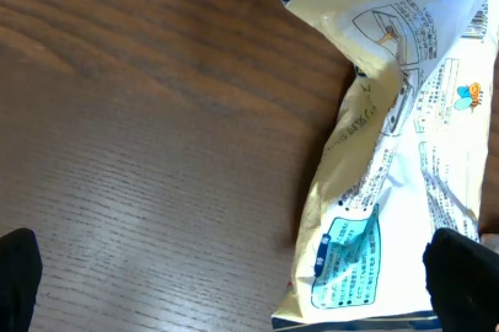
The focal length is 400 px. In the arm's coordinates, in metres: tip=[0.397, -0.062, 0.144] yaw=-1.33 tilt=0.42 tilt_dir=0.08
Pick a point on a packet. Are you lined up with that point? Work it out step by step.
Packet: at (413, 20)
Going straight down, the gripper lands at: (208, 154)
Offset right in the image: about 0.085 m
Offset up in the image: about 0.071 m
Image right, in the arm's axes = (cos(yaw), sin(yaw)) = (cos(-1.33), sin(-1.33)) = (0.238, -0.971)
Image up, in the arm's axes = (-sin(yaw), cos(yaw)) = (0.971, 0.238)
Move = offset right * image right + offset up * image up = 0.085 * (0.238, -0.971) + 0.071 * (0.971, 0.238) = (0.089, -0.066) m
New position = tip + move = (0.397, -0.062) + (0.089, -0.066) = (0.486, -0.128) m
Length of the move = sqrt(0.089^2 + (-0.066)^2) = 0.111 m
Lined up (within 0.02 m)? 0.111 >= 0.02, so no
